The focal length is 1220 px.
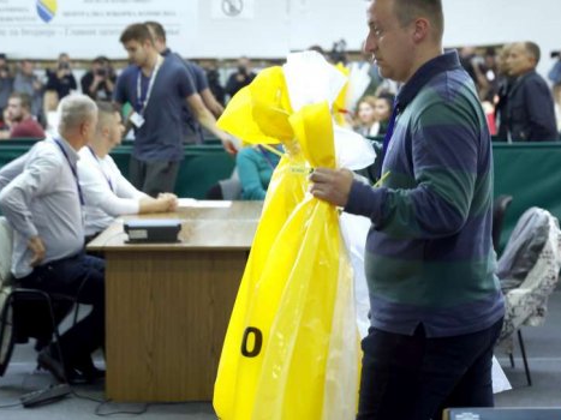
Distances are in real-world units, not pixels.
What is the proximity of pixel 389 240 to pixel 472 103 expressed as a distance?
32 centimetres

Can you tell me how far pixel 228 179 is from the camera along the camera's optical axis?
7.68m

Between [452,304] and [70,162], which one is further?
[70,162]

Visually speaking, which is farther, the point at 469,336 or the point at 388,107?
the point at 388,107

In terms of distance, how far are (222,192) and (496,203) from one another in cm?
162

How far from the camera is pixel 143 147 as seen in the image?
7696 millimetres

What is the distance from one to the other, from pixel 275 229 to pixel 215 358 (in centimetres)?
184

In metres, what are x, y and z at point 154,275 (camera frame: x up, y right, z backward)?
(-0.27, -0.52, -5.06)

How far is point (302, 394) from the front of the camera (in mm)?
2992

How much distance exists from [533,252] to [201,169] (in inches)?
117

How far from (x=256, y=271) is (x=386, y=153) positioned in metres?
0.84

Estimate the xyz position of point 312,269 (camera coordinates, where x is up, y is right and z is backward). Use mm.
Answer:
(-145, 79, -2985)

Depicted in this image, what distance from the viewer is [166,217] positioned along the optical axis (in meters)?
5.79

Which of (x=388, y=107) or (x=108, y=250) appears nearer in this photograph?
(x=108, y=250)

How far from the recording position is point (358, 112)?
980 cm

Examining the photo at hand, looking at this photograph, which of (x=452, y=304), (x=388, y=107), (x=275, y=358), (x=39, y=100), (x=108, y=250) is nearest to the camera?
(x=452, y=304)

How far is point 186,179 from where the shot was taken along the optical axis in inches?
313

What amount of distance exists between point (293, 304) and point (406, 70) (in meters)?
0.76

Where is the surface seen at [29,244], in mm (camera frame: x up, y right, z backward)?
(-149, -1092, -5272)

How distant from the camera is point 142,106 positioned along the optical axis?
25.3 feet

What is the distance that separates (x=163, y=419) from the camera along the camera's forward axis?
15.9 ft

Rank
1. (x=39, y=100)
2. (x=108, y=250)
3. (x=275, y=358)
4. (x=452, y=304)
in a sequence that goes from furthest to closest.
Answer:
(x=39, y=100)
(x=108, y=250)
(x=275, y=358)
(x=452, y=304)

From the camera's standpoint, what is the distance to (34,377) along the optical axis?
562 cm
